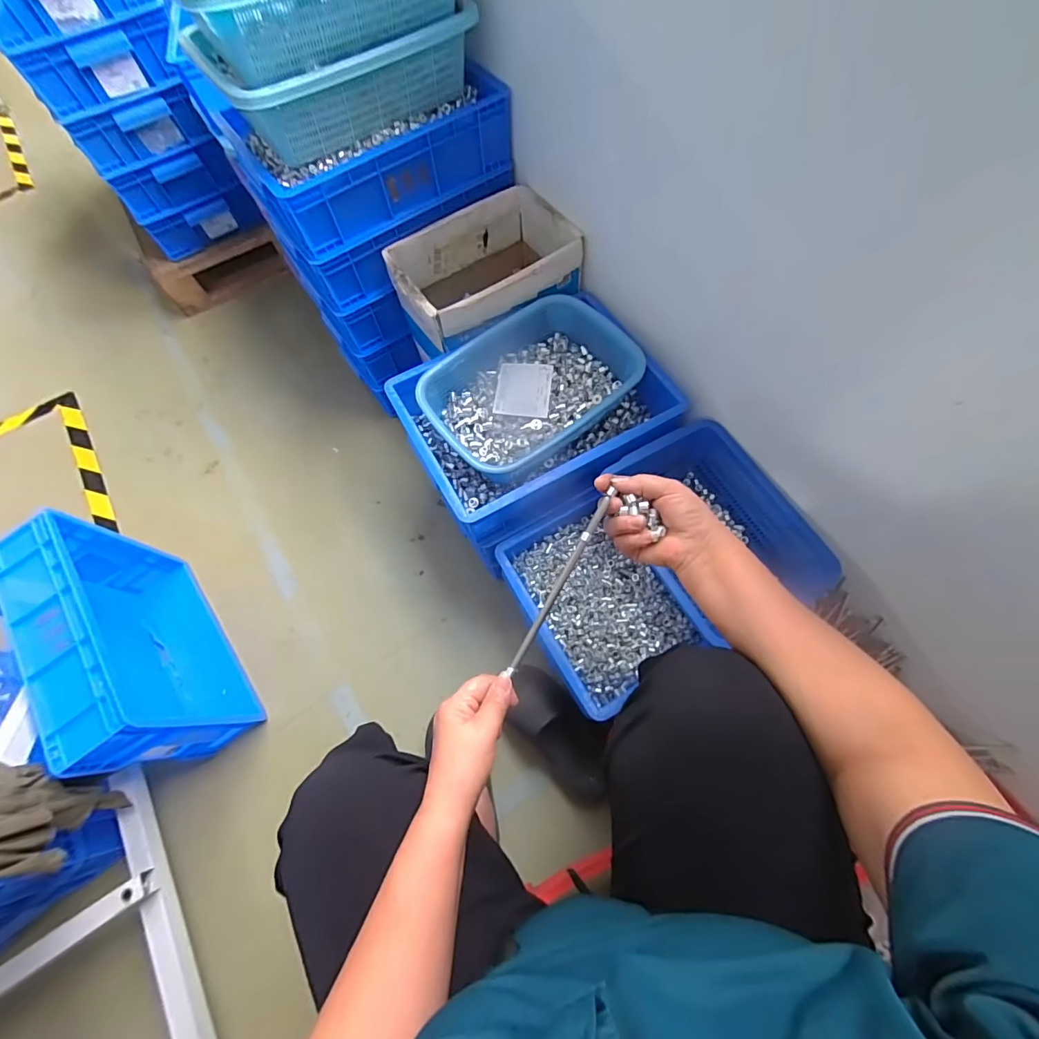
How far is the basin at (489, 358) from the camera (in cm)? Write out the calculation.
Opposite edges: (453, 451), (615, 324)
True size: about 34.8 cm
Size in pixels = sqrt((615 - 453)^2 + (451 - 324)^2) = 206 px
Focal length: about 460 px
Distance = focal length * true size / size in pixels = 460 * 34.8 / 206 = 77.7 cm
